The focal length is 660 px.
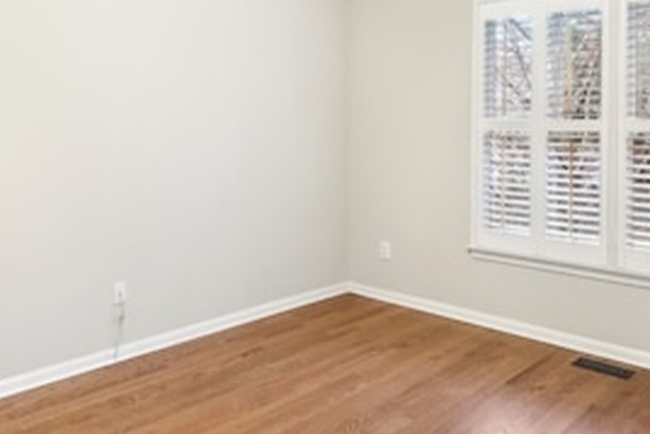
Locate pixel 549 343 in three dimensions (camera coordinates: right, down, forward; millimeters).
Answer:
(1248, 676, 3804)

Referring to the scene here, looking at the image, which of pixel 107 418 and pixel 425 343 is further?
pixel 425 343

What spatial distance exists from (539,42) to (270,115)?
1.68m

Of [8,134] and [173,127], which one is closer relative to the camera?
[8,134]

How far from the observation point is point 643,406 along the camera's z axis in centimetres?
305

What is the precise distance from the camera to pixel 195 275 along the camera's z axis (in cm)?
386

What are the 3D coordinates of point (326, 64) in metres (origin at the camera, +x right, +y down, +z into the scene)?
(0.01, -1.07, 4.47)

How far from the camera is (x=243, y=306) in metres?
4.16

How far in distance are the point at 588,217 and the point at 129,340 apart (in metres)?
2.51

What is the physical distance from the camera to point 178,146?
12.1ft

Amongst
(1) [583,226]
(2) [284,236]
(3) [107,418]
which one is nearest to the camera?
(3) [107,418]

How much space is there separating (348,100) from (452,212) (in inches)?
44.1

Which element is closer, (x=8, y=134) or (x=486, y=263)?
(x=8, y=134)

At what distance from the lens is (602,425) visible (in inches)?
114

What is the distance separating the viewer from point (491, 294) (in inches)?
160

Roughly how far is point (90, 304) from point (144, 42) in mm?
1368

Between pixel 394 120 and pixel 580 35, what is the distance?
137cm

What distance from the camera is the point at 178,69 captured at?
3612mm

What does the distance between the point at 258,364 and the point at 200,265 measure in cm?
71

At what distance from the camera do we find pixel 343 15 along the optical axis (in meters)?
4.55

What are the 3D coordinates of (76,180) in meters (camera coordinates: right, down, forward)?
(-1.22, -0.19, 3.27)

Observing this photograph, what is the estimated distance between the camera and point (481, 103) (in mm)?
3933

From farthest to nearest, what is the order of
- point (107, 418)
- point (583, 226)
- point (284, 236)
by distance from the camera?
point (284, 236)
point (583, 226)
point (107, 418)
